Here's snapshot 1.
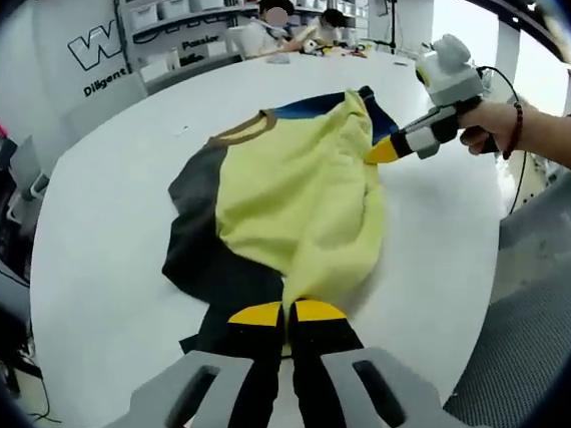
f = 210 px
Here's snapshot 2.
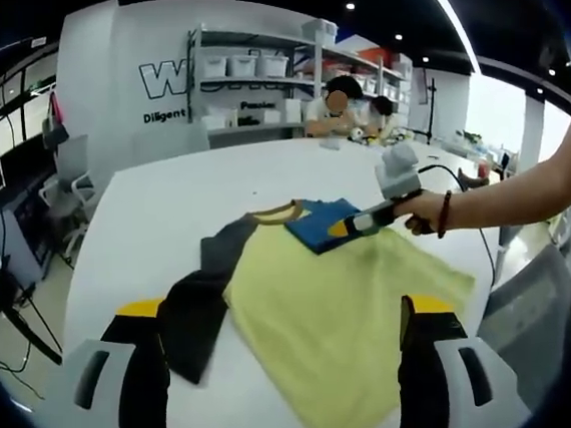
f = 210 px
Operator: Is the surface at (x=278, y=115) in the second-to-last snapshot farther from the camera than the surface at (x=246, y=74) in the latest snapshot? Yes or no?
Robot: no
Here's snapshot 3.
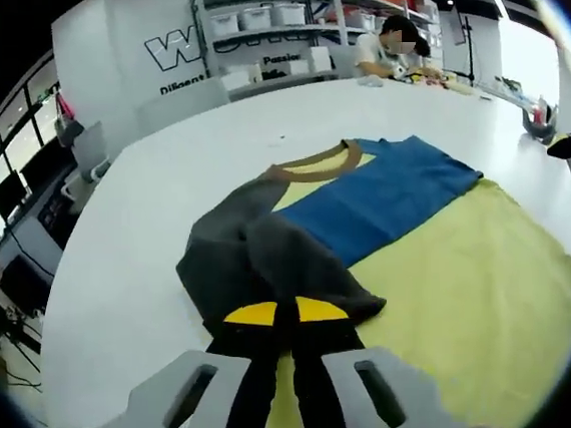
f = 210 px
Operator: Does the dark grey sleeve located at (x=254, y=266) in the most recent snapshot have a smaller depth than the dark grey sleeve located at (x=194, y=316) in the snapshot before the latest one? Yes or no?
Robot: yes
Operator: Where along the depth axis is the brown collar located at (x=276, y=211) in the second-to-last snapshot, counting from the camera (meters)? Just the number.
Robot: 0.479
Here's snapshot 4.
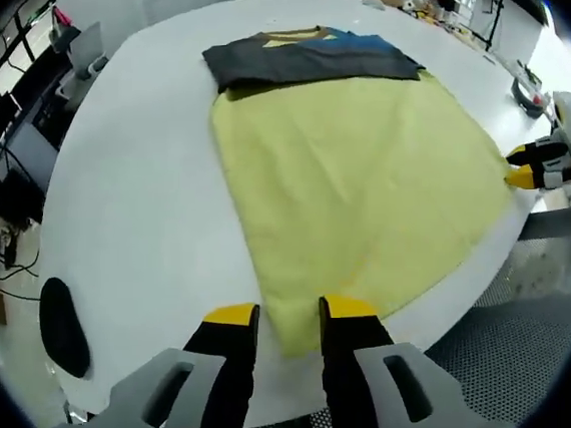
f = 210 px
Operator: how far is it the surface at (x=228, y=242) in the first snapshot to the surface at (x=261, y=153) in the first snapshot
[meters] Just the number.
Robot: 0.153
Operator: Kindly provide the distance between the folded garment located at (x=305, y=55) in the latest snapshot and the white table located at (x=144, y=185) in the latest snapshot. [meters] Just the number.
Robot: 0.261
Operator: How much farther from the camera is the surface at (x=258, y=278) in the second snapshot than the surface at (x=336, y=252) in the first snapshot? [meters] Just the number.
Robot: 0.172
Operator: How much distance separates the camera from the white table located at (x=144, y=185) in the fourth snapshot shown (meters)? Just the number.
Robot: 0.160
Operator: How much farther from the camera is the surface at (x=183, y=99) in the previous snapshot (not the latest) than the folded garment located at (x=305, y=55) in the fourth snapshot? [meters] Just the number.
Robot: 0.560
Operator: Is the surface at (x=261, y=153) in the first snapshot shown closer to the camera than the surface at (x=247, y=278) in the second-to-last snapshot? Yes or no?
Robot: no
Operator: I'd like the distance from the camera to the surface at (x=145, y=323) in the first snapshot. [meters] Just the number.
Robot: 0.153
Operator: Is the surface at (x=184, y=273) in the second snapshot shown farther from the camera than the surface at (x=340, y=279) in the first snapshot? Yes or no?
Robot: yes
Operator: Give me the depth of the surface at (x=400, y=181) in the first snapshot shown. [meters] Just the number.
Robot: 0.254
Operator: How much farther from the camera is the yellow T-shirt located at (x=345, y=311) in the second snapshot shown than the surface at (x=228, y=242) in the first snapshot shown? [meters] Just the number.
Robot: 0.059
